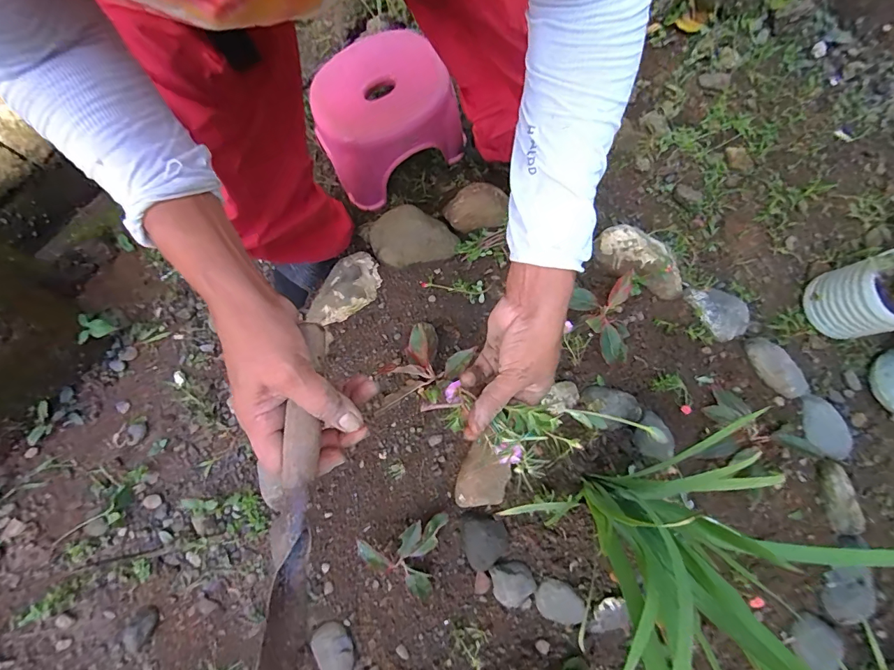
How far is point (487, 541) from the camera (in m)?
0.719
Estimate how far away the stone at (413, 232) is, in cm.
88.8
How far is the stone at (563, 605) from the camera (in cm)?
73.7
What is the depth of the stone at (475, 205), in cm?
89.9
